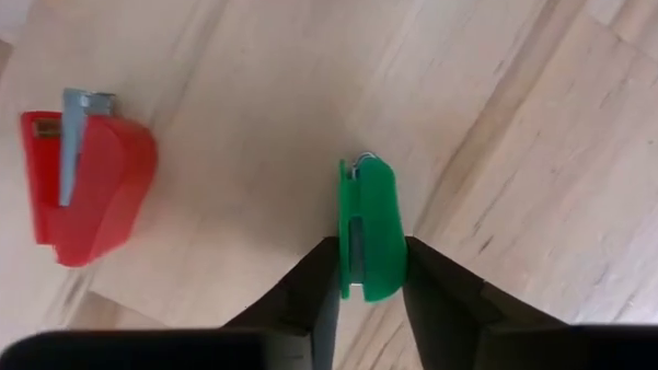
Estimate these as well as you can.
* **pixel (565, 300) to the red stapler at (88, 184) dist:** 15.2 cm.
* **pixel (203, 243) depth:** 11.2 cm.
* **the red stapler at (88, 184) depth (from camera):** 9.4 cm.
* **pixel (561, 203) distance from viewpoint:** 11.3 cm.
* **pixel (565, 300) z distance from camera:** 11.9 cm.
* **camera-to-pixel (91, 183) distance:** 9.4 cm.
